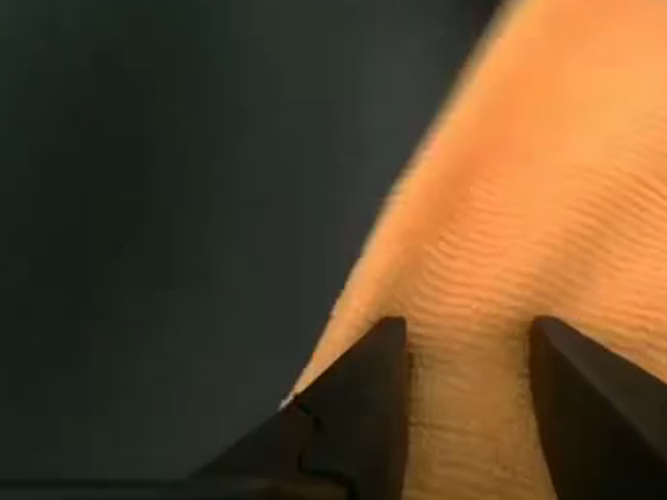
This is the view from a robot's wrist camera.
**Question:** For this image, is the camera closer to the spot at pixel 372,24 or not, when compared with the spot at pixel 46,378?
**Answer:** No.

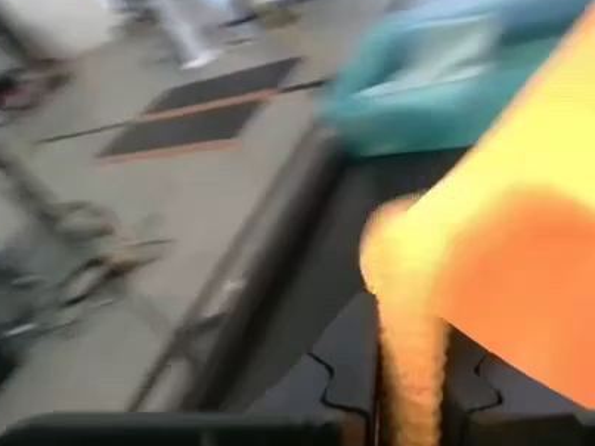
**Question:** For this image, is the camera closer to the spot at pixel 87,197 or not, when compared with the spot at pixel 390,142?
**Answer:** No.

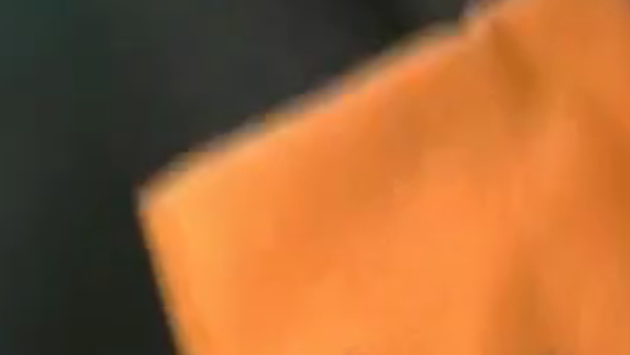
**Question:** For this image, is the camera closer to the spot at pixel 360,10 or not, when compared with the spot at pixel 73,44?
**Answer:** Yes.

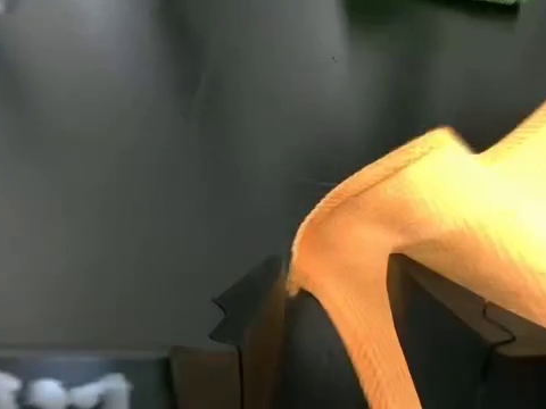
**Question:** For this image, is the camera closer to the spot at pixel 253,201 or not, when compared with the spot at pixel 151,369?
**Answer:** No.

